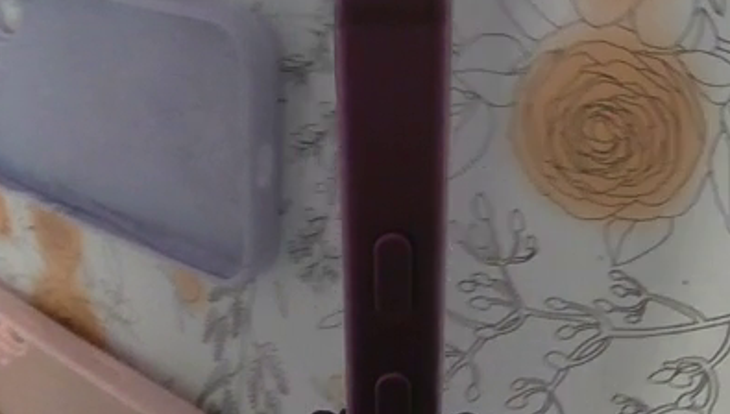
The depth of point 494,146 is 17.1 cm.
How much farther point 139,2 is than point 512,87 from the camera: 4.8 cm.
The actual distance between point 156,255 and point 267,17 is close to 8.3 cm.
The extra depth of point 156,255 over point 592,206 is 7.8 cm.
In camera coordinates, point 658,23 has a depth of 14.3 cm.
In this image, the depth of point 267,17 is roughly 19.8 cm.
